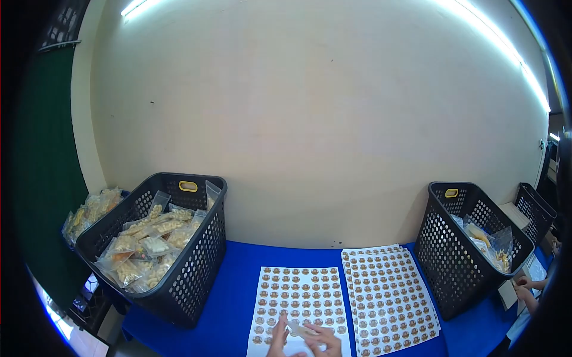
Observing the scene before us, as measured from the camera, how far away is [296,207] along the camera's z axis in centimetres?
72.1

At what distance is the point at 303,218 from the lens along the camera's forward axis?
0.729 meters

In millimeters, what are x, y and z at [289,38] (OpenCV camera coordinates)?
(-5, -418, 456)

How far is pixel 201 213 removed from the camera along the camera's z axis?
0.594 meters

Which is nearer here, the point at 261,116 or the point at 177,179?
the point at 261,116

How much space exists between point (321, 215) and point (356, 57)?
2.015 feet

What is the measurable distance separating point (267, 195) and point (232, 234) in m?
0.271

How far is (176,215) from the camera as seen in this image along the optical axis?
2.087ft

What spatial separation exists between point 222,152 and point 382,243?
0.829 m

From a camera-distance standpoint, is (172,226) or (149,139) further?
(149,139)

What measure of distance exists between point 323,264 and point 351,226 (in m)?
0.205

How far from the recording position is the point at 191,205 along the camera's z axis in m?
0.703

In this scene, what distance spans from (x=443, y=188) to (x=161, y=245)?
3.612ft

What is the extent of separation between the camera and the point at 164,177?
66.5cm

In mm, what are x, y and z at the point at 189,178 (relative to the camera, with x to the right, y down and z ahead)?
(-414, 24, 671)

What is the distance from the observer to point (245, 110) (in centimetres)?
58.6

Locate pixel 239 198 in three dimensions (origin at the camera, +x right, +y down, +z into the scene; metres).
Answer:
(-0.205, 0.104, 0.715)

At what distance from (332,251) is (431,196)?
48.9 centimetres

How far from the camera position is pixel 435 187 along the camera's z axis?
0.598m

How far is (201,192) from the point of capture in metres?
0.689
